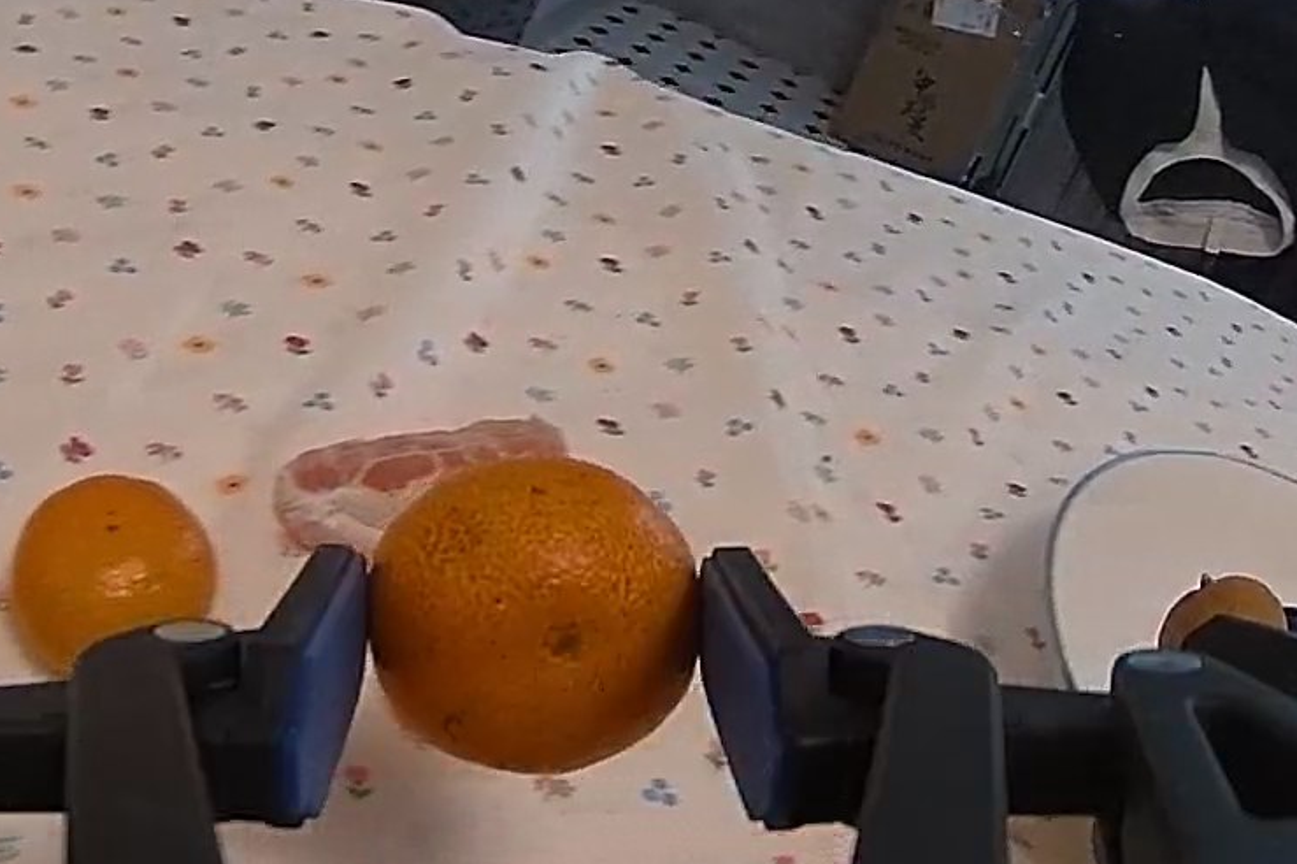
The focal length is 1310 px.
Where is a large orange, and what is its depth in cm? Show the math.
Position in the image: (532, 615)
Opposite edges: (533, 457), (533, 773)
Apparent span = 773 - 457 = 316 px
Physical span ~ 3.7 cm
Depth = focal length * physical span / apparent span = 1310 * 3.7 / 316 = 15.3 cm
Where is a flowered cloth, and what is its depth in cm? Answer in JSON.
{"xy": [204, 220], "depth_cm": 37.0}
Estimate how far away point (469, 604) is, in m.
0.142
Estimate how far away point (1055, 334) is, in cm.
48.2
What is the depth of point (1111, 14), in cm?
120.1
